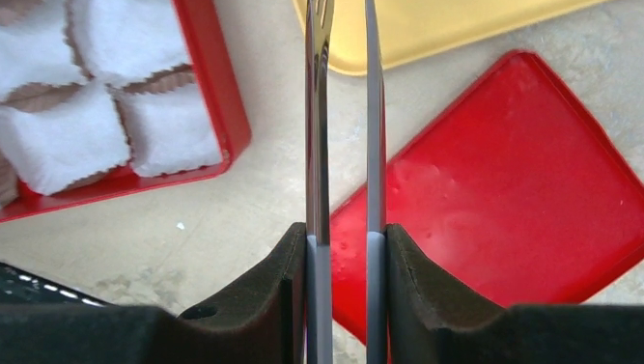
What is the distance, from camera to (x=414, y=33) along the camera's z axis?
27.5cm

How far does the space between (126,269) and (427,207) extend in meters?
0.248

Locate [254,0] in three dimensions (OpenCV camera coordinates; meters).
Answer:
(-0.043, -0.118, 0.277)

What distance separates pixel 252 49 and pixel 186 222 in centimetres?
14.3

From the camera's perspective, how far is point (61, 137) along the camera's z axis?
1.020 feet

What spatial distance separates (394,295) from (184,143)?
0.797ft

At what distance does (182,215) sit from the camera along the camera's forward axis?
33.4 centimetres

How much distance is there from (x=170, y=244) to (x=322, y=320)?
0.257 m

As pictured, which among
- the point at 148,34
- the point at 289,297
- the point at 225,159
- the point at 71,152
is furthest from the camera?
the point at 71,152

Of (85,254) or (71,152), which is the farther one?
(85,254)

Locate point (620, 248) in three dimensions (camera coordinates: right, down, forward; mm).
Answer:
(241, 54, 318)

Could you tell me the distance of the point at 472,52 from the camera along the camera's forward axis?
0.279m

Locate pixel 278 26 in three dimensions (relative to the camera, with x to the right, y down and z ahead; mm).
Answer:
(-28, -103, 282)

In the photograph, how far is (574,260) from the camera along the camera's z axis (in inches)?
12.75

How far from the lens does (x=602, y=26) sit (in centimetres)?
26.8

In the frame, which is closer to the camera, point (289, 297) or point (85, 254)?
point (289, 297)

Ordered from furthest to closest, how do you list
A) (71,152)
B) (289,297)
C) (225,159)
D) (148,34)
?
1. (71,152)
2. (148,34)
3. (225,159)
4. (289,297)

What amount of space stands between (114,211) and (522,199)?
0.315 meters

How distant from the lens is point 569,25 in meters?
0.269

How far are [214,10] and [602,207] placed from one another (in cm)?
31.7

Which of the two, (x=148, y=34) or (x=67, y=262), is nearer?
(x=148, y=34)

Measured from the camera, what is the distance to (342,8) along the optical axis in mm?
273

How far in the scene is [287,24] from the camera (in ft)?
0.922
